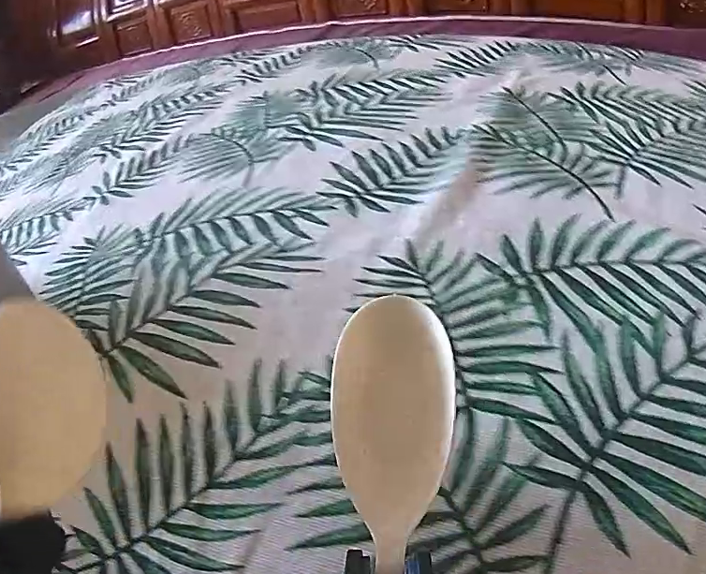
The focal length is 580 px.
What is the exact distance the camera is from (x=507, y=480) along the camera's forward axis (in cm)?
15.8

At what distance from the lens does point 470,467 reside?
0.164 m

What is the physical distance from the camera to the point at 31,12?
1607 mm

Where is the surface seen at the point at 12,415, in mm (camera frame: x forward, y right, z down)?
(130, -90, 28)

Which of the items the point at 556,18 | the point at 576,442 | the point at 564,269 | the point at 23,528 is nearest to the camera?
the point at 23,528

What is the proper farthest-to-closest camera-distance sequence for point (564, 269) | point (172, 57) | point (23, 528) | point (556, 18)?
point (172, 57) → point (556, 18) → point (564, 269) → point (23, 528)

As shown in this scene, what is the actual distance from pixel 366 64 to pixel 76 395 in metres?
0.431

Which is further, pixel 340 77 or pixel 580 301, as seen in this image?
pixel 340 77

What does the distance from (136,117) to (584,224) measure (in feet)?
1.476

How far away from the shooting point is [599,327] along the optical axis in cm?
19.7

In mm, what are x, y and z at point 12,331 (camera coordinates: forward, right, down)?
(139, -93, 7)

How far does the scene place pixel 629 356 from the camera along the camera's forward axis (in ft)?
0.609

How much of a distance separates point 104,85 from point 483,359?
722 mm

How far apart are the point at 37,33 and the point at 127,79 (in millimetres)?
1367

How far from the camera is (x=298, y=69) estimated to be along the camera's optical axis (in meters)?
0.524

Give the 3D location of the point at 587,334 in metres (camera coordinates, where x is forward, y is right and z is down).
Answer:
(0.196, 0.084, 0.015)

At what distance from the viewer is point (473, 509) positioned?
0.502 ft

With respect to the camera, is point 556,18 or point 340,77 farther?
point 556,18

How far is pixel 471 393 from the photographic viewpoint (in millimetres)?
187

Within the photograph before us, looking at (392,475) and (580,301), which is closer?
(392,475)

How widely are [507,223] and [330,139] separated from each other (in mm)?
153

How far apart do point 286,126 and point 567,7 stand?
85.8cm

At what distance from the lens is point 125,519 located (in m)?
0.173
